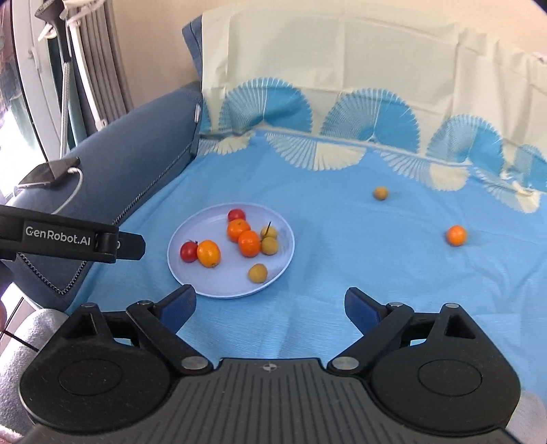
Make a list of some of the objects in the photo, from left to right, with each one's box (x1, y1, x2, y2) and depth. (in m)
- blue cushion: [6, 83, 202, 311]; 0.421 m
- grey curtain: [78, 0, 133, 123]; 0.779 m
- white plate: [167, 203, 295, 299]; 0.353 m
- red tomato: [180, 241, 198, 263]; 0.369 m
- orange tomato: [197, 240, 221, 268]; 0.359 m
- orange tomato: [226, 219, 251, 243]; 0.394 m
- red tomato: [228, 208, 246, 222]; 0.429 m
- orange tomato: [238, 230, 261, 258]; 0.368 m
- small brown fruit: [248, 263, 268, 283]; 0.342 m
- small brown fruit: [260, 224, 278, 239]; 0.398 m
- small brown fruit: [261, 237, 279, 255]; 0.378 m
- small brown fruit: [373, 186, 389, 201]; 0.463 m
- orange tomato: [446, 225, 467, 246]; 0.362 m

